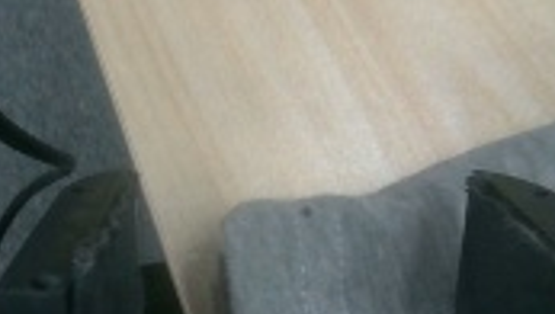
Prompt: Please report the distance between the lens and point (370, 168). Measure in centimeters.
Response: The depth is 13 cm.

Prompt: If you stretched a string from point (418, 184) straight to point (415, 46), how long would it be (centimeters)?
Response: I get 3 cm.

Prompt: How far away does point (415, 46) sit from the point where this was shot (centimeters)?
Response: Approximately 15 cm.

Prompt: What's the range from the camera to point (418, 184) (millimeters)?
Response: I'd say 126 mm.

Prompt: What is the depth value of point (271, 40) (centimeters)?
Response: About 15 cm from the camera.

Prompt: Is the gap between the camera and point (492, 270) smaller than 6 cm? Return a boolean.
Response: false

